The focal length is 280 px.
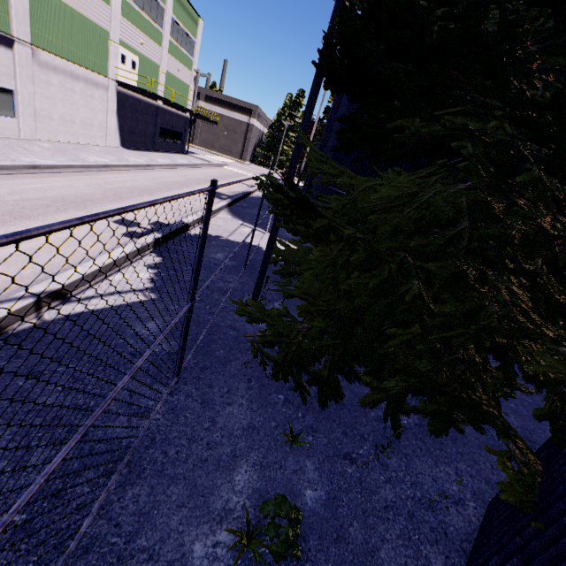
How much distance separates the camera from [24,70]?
16.1 m

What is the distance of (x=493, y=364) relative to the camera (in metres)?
8.39

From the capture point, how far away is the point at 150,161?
25.7m

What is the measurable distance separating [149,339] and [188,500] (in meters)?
2.85

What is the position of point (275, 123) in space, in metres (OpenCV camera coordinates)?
(-1.67, -35.36, 62.69)

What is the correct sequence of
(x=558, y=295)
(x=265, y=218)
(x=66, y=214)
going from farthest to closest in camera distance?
(x=265, y=218), (x=66, y=214), (x=558, y=295)

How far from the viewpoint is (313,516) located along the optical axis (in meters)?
3.37

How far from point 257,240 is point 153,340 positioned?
824cm

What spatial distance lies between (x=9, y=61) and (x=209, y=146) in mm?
49007

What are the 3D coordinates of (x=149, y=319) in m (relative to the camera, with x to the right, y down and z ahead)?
(-2.68, 0.74, 5.70)

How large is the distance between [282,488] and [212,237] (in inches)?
397

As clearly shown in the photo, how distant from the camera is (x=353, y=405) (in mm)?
5199

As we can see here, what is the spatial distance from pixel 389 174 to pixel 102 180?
46.2 ft

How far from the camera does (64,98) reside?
63.3 feet

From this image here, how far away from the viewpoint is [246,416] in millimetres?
4332

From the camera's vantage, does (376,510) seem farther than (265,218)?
No

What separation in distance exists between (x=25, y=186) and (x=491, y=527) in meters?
15.7

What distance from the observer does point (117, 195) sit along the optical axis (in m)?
13.0

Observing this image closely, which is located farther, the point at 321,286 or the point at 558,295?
the point at 321,286

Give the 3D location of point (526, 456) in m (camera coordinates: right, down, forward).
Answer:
(2.89, 2.06, 3.36)

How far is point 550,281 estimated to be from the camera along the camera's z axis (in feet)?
11.0

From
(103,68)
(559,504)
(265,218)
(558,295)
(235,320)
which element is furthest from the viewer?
(103,68)

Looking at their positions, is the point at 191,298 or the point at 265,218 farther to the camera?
the point at 265,218
